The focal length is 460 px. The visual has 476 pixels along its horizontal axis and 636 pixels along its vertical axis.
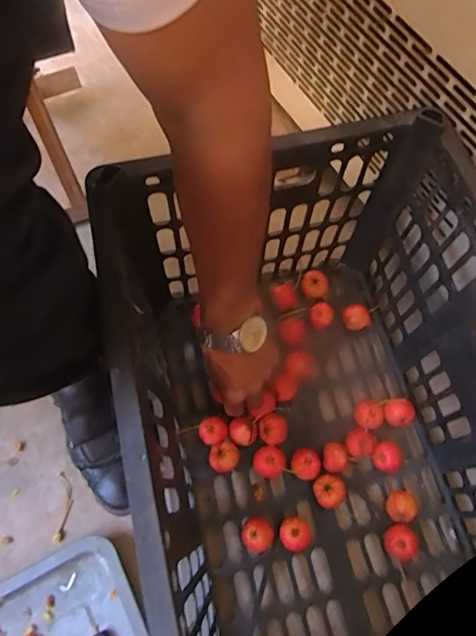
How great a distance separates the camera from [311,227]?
0.523 metres

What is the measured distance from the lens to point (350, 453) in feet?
1.745

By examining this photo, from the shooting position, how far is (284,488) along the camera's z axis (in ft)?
1.768

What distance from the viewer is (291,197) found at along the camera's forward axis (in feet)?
1.539

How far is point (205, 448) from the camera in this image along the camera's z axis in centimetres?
53.3

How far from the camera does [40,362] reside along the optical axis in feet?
0.822

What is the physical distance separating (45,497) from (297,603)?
0.305 m

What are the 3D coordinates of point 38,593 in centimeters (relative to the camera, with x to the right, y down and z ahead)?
(-21.6, 29.7, 50.3)

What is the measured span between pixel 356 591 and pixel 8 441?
0.432 meters

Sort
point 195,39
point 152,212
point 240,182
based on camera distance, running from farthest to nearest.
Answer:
point 152,212
point 240,182
point 195,39

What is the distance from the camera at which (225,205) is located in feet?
1.019

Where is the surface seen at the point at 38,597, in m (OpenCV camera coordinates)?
(-0.215, 0.302, 0.501)

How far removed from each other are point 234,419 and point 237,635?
0.216 meters

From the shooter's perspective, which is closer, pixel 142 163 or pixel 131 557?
pixel 142 163

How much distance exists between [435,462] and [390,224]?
27.9 cm

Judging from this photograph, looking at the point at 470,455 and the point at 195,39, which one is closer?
the point at 195,39

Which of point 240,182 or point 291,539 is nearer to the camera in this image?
point 240,182

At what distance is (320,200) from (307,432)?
276 millimetres

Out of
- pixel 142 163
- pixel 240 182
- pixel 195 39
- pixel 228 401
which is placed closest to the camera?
pixel 195 39

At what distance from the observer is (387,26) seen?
433 millimetres

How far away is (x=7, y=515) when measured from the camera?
535 mm

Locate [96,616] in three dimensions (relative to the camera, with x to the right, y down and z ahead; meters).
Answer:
(-0.150, 0.316, 0.493)

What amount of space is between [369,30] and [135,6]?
0.353 metres
